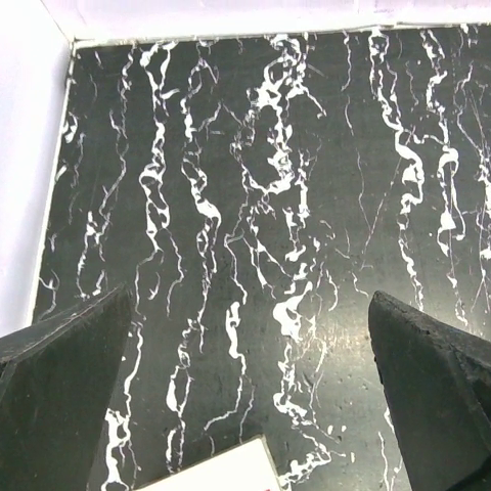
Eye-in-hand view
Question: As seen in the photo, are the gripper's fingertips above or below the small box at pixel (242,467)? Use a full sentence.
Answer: The gripper's fingertips appear above the small box at pixel (242,467) in the photo.

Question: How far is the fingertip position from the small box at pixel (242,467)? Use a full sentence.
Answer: The small box at pixel (242,467) lies roughly 227 mm from the fingertips.

